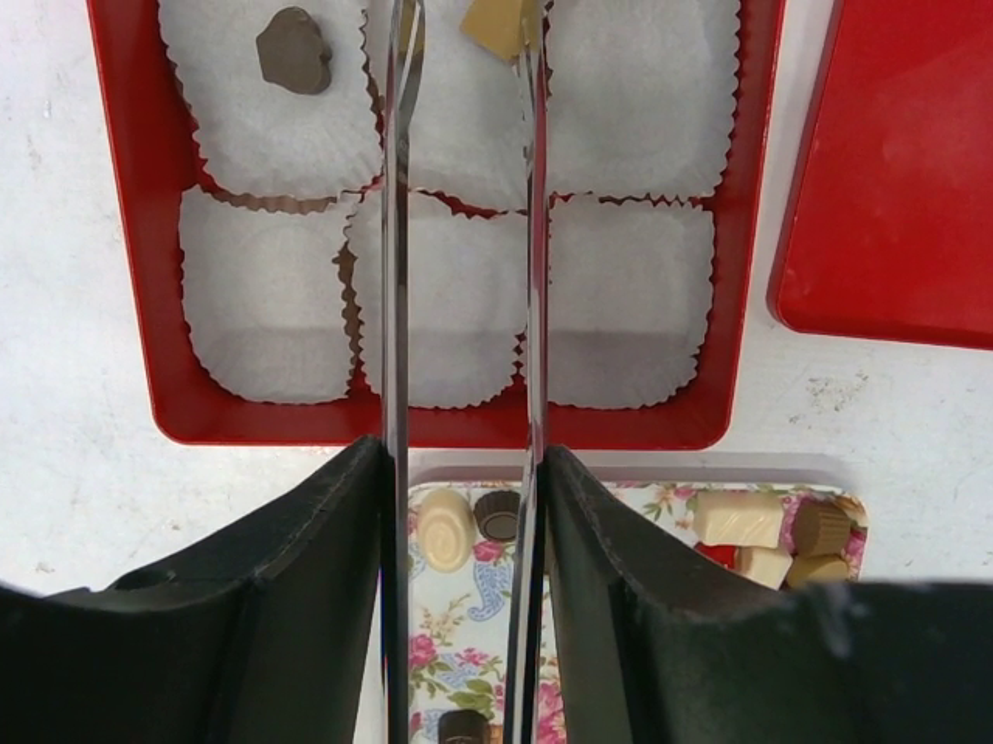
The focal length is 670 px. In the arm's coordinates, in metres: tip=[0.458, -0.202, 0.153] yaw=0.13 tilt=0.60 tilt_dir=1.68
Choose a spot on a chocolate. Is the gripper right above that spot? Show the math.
Chocolate: pixel (290, 42)
Where the gripper would land: (473, 329)
Offset right in the image ≈ -0.063 m
Offset up in the image ≈ 0.105 m
Image right, in the arm's axes = (cos(yaw), sin(yaw)) = (cos(0.13), sin(0.13)) = (0.992, 0.130)
Image up, in the arm's axes = (-sin(yaw), cos(yaw)) = (-0.130, 0.992)
Move = offset right × image right + offset up × image up = -0.063 × (0.992, 0.130) + 0.105 × (-0.130, 0.992) = (-0.076, 0.096) m
Goal = tip + move = (0.458, -0.202) + (-0.076, 0.096) = (0.382, -0.106) m
Length of the move = √((-0.076)² + 0.096²) = 0.122 m
Lined up (within 0.02 m)? 0.122 ≥ 0.02, so no
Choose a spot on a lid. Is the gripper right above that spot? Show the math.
Lid: pixel (967, 223)
Where the gripper would land: (473, 329)
Offset right in the image ≈ 0.196 m
Offset up in the image ≈ 0.044 m
Image right, in the arm's axes = (cos(yaw), sin(yaw)) = (cos(0.13), sin(0.13)) = (0.992, 0.130)
Image up, in the arm's axes = (-sin(yaw), cos(yaw)) = (-0.130, 0.992)
Move = offset right × image right + offset up × image up = 0.196 × (0.992, 0.130) + 0.044 × (-0.130, 0.992) = (0.189, 0.069) m
Goal = tip + move = (0.458, -0.202) + (0.189, 0.069) = (0.647, -0.133) m
Length of the move = √(0.189² + 0.069²) = 0.201 m
Lined up (within 0.02 m)? 0.201 ≥ 0.02, so no
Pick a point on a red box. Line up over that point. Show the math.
Red box: pixel (204, 417)
Where the gripper would land: (473, 329)
Offset right in the image ≈ -0.099 m
Offset up in the image ≈ -0.025 m
Image right, in the arm's axes = (cos(yaw), sin(yaw)) = (cos(0.13), sin(0.13)) = (0.992, 0.130)
Image up, in the arm's axes = (-sin(yaw), cos(yaw)) = (-0.130, 0.992)
Move = offset right × image right + offset up × image up = -0.099 × (0.992, 0.130) + (-0.025) × (-0.130, 0.992) = (-0.095, -0.038) m
Goal = tip + move = (0.458, -0.202) + (-0.095, -0.038) = (0.363, -0.240) m
Length of the move = √((-0.095)² + (-0.038)²) = 0.102 m
Lined up before the move (within 0.02 m)? 0.102 ≥ 0.02, so no
